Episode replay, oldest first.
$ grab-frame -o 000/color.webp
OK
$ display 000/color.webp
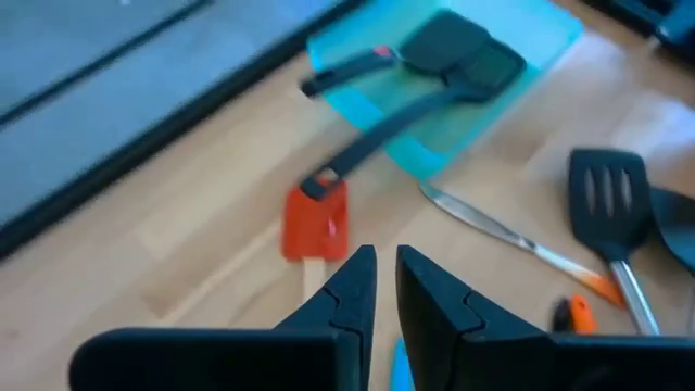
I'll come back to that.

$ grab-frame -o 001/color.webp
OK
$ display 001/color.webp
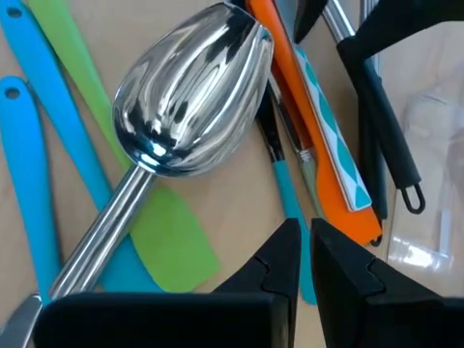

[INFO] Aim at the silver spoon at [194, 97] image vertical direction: Up
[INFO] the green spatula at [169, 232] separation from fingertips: 4in
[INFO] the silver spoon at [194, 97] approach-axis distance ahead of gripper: 3in
